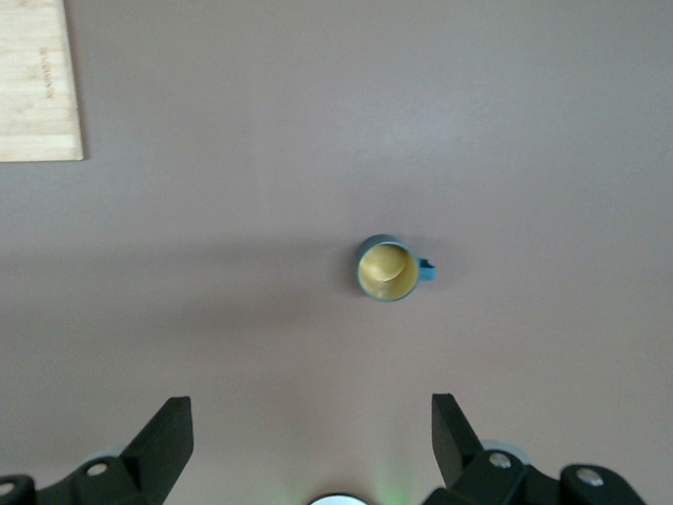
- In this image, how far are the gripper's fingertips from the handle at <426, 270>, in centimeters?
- Approximately 44.2 cm
